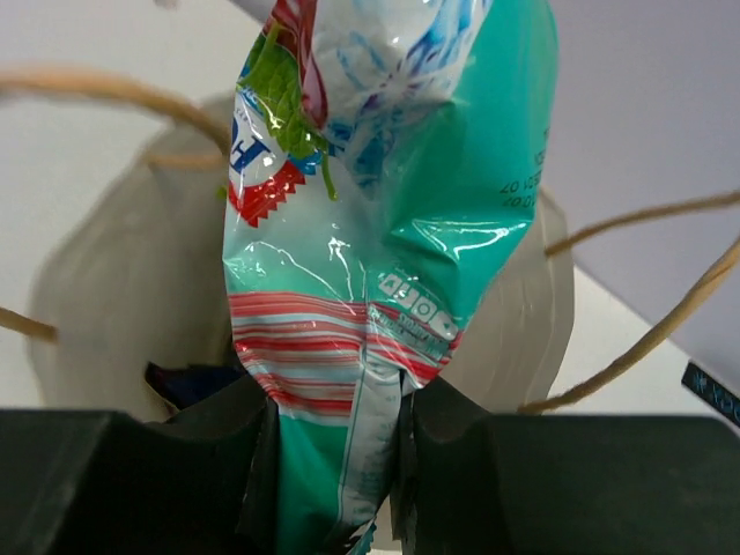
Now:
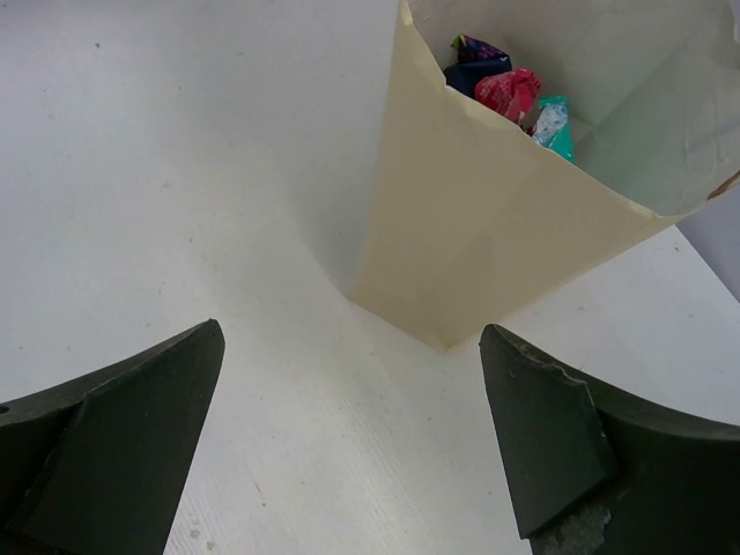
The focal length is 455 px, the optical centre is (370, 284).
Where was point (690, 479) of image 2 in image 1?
on the gripper
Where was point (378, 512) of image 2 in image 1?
out of view
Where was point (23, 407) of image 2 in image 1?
on the gripper
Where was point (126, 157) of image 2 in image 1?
out of view
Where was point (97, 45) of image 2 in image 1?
out of view
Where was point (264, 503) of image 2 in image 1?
out of view
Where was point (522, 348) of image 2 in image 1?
on the gripper
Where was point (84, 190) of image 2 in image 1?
out of view
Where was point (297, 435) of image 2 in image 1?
out of view
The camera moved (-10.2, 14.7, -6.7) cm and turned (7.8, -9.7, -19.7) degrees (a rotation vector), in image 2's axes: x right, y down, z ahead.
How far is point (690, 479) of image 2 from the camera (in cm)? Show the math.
In image 1: it moves with the camera, so can't triangulate
Depth ≈ 5.4 cm
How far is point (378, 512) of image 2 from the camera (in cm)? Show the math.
In image 1: out of view, so can't triangulate
Depth ≈ 37.6 cm
